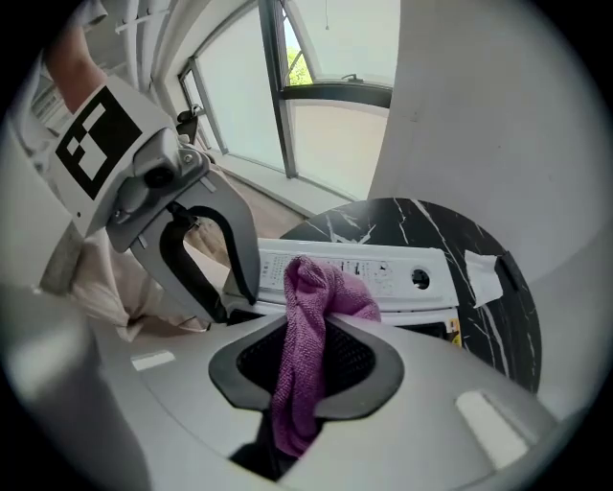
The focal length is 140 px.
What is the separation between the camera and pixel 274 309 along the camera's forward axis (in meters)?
0.127

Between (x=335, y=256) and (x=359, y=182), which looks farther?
(x=359, y=182)

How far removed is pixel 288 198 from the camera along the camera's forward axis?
4.434 feet

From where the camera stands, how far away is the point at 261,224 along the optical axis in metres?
1.327

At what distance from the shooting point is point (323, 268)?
4.23 inches

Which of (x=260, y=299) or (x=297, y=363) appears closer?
(x=297, y=363)

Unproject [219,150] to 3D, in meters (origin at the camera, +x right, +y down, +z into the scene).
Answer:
(-1.662, -1.737, 2.193)

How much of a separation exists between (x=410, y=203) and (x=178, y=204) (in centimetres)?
41.9

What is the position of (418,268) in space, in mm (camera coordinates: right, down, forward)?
(122, 29, 136)

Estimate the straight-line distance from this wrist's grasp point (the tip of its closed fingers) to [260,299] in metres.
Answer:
0.049

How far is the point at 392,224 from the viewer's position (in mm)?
276

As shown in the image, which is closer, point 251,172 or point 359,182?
point 359,182

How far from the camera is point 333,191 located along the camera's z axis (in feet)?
4.269

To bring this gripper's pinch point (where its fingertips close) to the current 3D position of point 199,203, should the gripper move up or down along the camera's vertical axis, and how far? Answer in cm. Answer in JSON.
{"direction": "up", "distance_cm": 8.2}

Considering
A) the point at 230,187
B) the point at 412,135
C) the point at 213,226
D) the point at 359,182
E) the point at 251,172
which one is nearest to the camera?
the point at 230,187

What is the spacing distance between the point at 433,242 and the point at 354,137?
0.909 metres

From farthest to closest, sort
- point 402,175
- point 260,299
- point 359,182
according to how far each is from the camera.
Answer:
point 359,182 → point 402,175 → point 260,299

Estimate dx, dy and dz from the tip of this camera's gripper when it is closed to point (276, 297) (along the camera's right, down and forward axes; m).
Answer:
(-0.024, 0.001, 0.026)

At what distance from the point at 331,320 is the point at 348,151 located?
114.1 cm

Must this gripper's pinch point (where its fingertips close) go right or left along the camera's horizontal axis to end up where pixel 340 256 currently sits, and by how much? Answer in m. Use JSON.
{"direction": "right", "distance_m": 0.042}

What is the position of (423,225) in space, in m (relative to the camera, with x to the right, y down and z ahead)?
(0.255, -0.036, 0.267)

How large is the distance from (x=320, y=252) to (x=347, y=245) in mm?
32

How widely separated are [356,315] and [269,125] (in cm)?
173.0

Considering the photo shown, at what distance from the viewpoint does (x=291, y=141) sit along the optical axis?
1.168m

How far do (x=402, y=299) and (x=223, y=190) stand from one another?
18.6 cm

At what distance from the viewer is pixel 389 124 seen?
0.412m

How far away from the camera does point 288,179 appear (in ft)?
4.970
